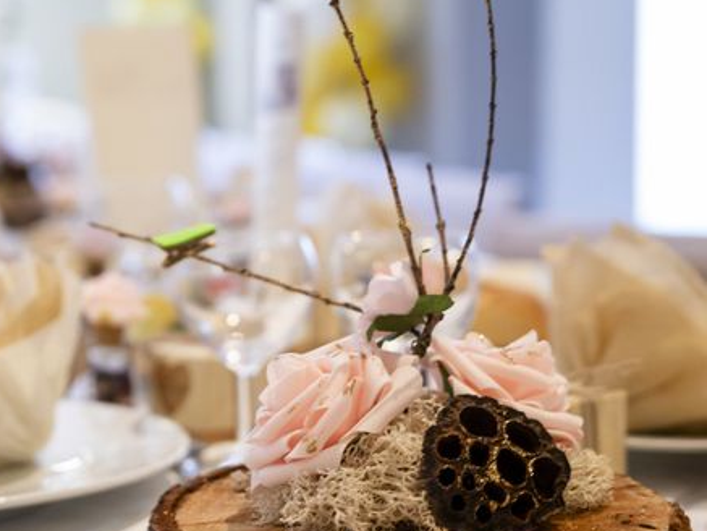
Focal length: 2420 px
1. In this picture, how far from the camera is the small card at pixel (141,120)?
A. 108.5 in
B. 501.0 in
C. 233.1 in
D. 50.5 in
A.
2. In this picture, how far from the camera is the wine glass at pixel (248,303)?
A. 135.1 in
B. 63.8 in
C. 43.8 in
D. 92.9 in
B.
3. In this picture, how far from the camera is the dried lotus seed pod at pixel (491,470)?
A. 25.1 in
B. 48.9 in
B.
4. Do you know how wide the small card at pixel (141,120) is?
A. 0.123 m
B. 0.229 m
A.
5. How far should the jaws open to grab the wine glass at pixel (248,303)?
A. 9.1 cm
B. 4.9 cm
A.
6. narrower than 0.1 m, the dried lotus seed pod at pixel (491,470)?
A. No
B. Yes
B.
